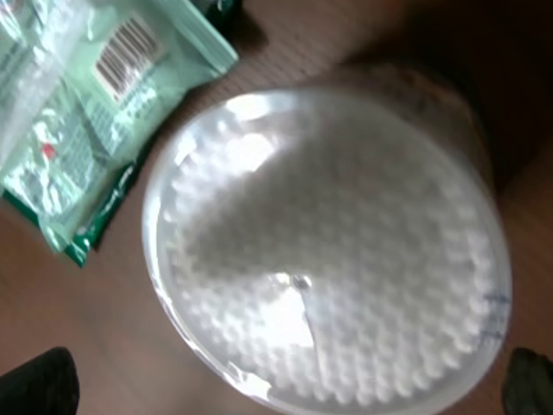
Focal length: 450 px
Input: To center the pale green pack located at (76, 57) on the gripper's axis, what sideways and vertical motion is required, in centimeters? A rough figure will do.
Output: Left 7 cm, up 6 cm.
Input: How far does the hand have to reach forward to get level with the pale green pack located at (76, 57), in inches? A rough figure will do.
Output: 4 in.
